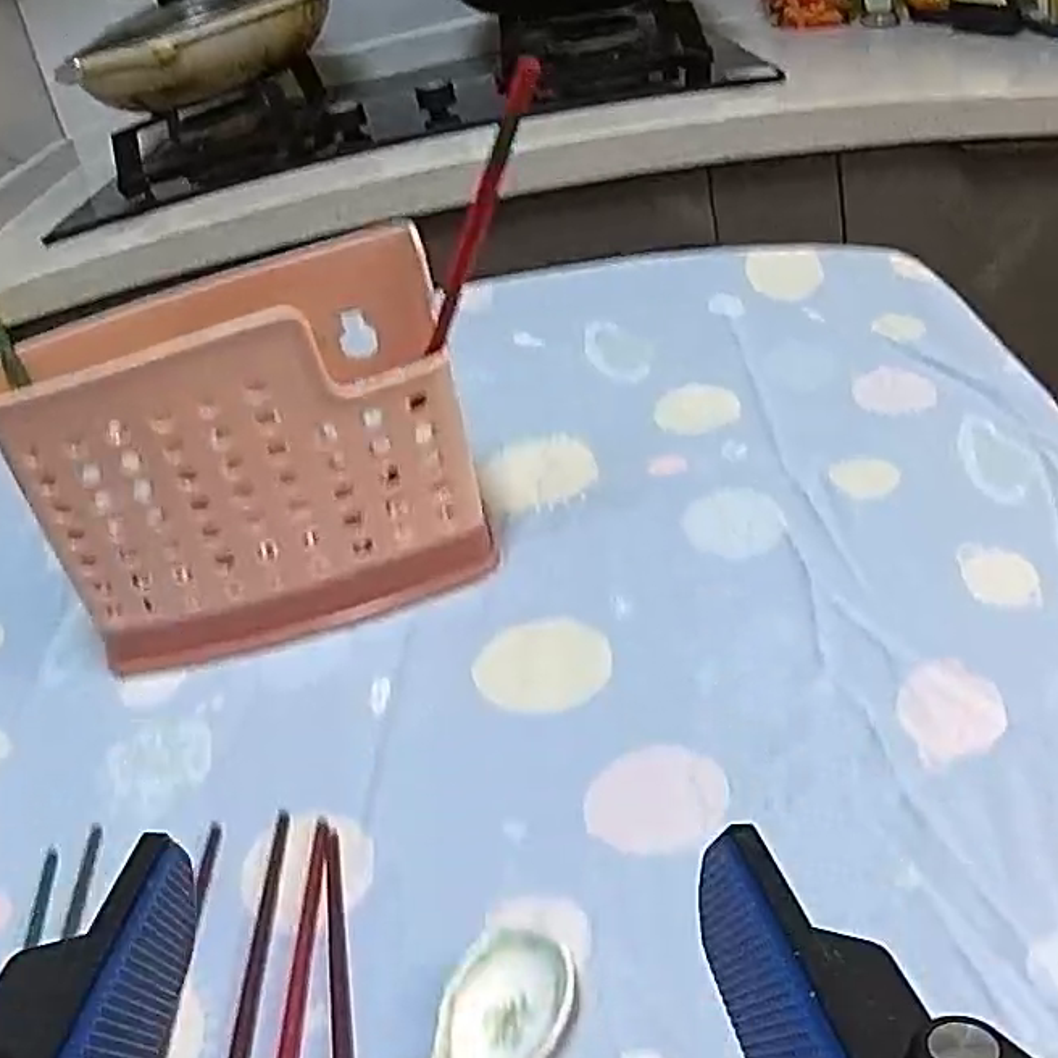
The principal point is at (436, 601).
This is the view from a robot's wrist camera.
Q1. Report x, y, z in inches for the pink perforated plastic caddy, relative to the camera, with axes x right, y down, z forward.
A1. -3.3, -1.4, 15.7

